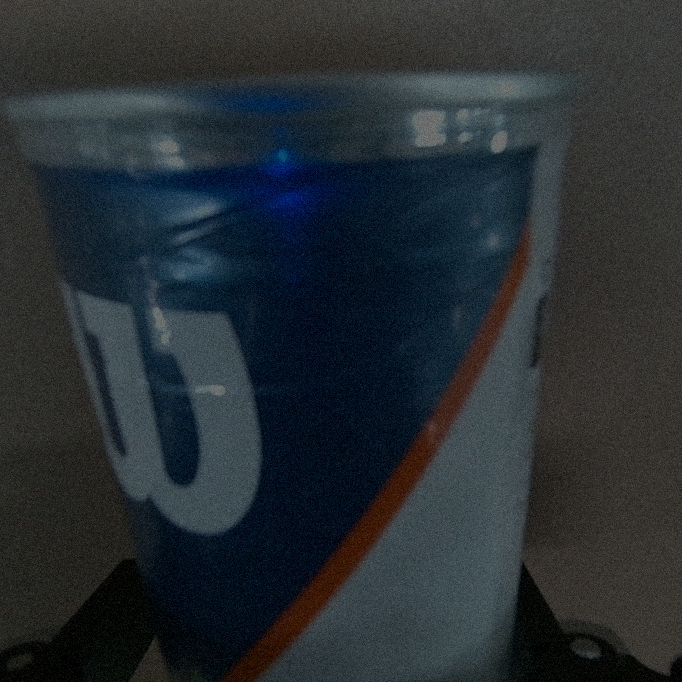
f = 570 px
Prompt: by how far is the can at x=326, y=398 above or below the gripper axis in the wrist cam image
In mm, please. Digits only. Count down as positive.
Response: -63

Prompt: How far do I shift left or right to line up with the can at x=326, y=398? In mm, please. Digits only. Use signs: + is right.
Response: +5

